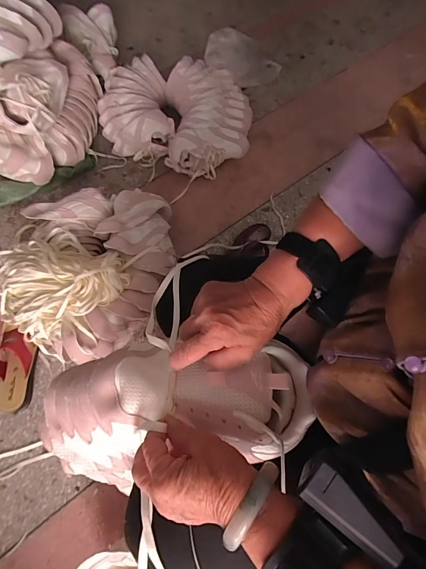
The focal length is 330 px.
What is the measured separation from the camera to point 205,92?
112.2cm

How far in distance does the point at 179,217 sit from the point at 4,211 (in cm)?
56.7

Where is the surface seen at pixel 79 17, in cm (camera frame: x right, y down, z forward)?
(-52.0, -104.1, 128.4)

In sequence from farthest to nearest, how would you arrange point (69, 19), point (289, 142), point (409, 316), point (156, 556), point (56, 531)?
point (69, 19), point (289, 142), point (56, 531), point (156, 556), point (409, 316)

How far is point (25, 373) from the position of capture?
2.555 feet

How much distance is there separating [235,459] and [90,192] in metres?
0.790

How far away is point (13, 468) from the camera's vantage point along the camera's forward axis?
28.05 inches

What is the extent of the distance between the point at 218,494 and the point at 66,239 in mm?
719

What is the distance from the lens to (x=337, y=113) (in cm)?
130.0

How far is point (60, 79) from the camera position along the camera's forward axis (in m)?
0.982

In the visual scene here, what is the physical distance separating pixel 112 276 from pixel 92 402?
388 millimetres

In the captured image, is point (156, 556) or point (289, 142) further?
point (289, 142)

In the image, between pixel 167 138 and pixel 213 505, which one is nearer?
pixel 213 505

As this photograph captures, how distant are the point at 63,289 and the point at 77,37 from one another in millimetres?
1151

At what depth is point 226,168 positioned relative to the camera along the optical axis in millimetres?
1074

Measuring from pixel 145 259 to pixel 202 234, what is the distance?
286 millimetres

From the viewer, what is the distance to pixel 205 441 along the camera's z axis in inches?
10.65

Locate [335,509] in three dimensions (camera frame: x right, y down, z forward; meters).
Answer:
(0.081, 0.148, 0.217)

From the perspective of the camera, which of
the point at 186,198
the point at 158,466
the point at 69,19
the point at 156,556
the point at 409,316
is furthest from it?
the point at 69,19

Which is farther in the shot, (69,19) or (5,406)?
(69,19)

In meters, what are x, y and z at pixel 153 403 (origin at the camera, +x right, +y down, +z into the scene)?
(-0.061, 0.122, 0.337)

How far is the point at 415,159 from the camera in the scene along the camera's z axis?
10.49 inches

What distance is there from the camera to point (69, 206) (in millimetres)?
830
